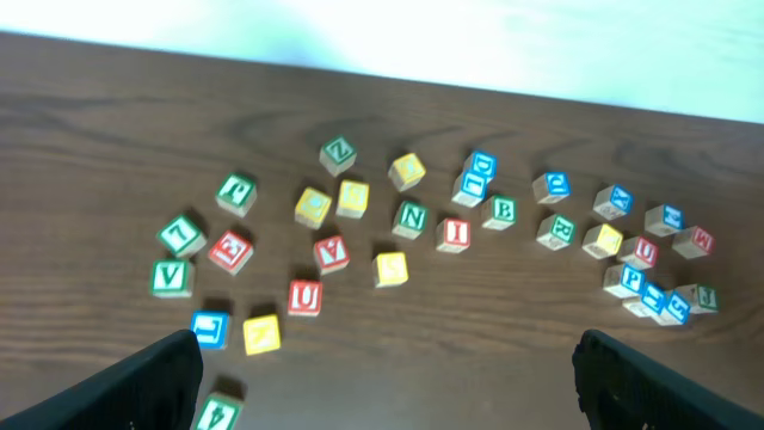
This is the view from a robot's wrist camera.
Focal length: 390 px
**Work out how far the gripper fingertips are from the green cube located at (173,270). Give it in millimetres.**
About 328 mm

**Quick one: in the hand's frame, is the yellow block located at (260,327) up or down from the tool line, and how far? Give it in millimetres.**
Down by 179 mm

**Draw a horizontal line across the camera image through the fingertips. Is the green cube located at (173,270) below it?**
No

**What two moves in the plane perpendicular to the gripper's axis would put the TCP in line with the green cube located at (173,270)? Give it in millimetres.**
Left by 196 mm / down by 131 mm

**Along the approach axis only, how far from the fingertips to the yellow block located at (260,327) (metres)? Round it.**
About 0.20 m

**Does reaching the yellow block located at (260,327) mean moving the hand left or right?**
Left

